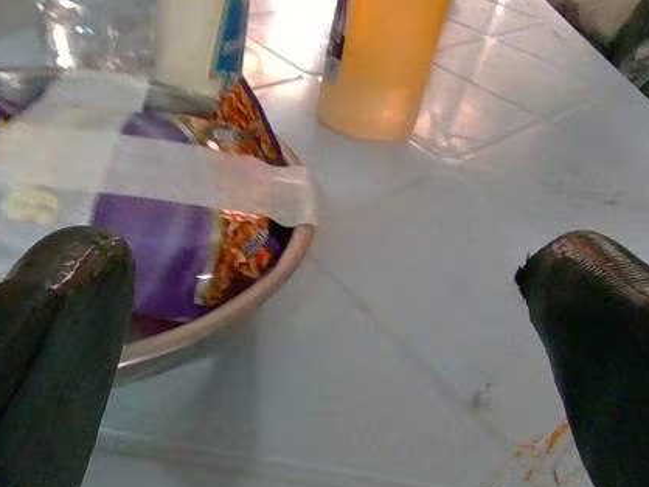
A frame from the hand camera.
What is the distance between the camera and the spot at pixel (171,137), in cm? approx. 21.2 centimeters
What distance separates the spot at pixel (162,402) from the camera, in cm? approx. 17.1 centimeters
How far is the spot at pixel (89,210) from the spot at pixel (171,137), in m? approx. 0.051 meters
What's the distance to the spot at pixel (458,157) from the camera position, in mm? approx. 344 millimeters
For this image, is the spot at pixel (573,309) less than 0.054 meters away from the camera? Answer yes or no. no
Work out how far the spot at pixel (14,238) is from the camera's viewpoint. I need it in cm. approx. 16.2 centimeters
